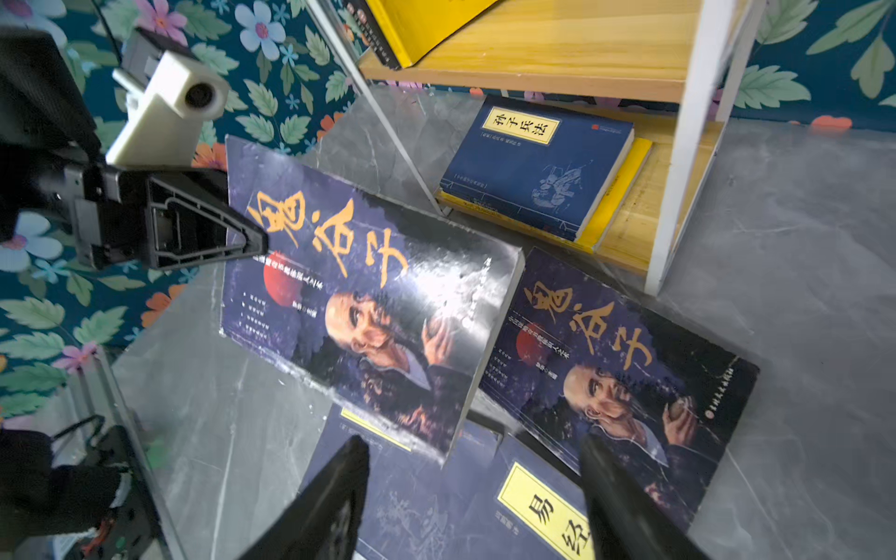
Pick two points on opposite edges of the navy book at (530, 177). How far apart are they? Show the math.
Real size ~ 13.8 cm
Edges: (515, 219), (557, 107)
Size in pixels = sqrt((557 - 515)**2 + (219 - 107)**2) = 120 px
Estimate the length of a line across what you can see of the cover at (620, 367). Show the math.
Real size ~ 14.2 cm
Edges: (569, 464), (651, 311)
Size in pixels = sqrt((651 - 569)**2 + (464 - 311)**2) = 174 px
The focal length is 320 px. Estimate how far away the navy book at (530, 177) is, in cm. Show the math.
Depth = focal length * real size / size in pixels = 320 * 13.8 / 120 = 36.8 cm
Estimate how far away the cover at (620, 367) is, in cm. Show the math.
Depth = focal length * real size / size in pixels = 320 * 14.2 / 174 = 26.1 cm
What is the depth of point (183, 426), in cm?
42.4
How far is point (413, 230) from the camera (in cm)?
19.9
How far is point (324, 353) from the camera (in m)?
0.24
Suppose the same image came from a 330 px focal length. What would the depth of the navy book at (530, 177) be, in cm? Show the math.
Depth = focal length * real size / size in pixels = 330 * 13.8 / 120 = 38.0 cm
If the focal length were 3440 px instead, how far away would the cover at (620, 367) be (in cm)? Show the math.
Depth = focal length * real size / size in pixels = 3440 * 14.2 / 174 = 280.7 cm
